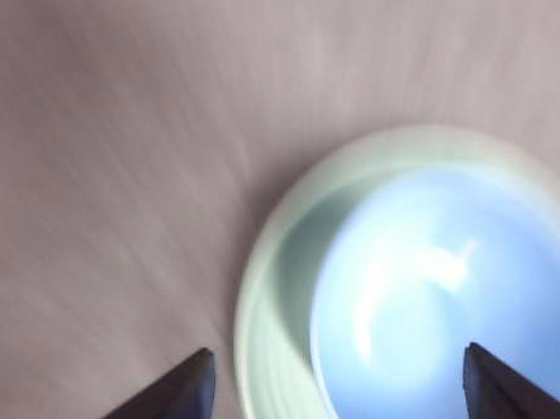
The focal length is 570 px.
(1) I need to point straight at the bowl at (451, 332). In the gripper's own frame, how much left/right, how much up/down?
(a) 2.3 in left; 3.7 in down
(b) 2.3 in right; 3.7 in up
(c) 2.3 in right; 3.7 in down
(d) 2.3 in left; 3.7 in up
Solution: c
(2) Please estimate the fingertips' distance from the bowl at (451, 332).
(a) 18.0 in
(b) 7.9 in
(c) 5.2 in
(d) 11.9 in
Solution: b
